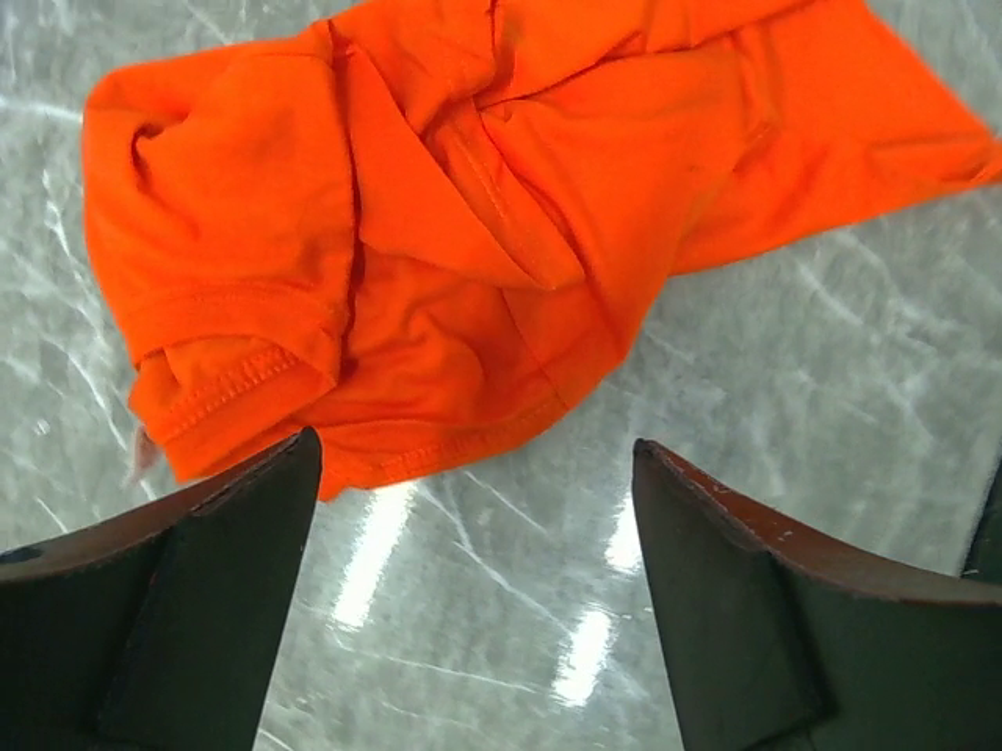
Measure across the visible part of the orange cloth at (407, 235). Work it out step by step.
Real size ~ 39.8 cm
Endpoints: (114, 315), (948, 89)
Size in pixels = sqrt((948 - 114)**2 + (315 - 89)**2) = 864 px
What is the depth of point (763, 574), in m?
0.077
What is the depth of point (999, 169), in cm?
28.2
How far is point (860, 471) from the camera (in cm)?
28.5
